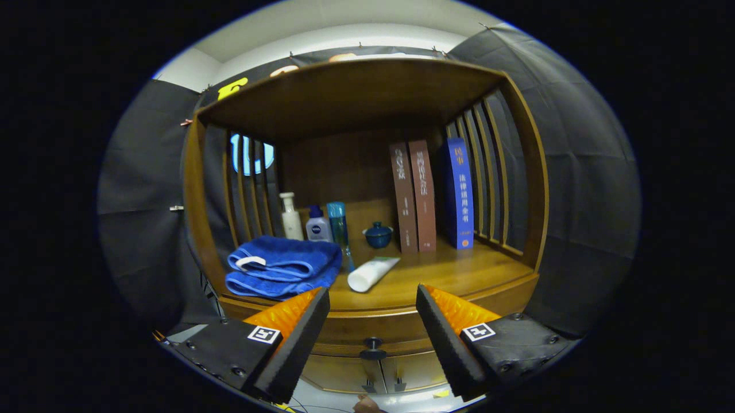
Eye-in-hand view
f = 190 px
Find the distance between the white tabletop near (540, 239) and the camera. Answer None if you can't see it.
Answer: None
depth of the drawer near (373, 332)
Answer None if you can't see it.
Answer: 20.1 centimeters
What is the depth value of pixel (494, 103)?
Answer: 63.6 centimeters
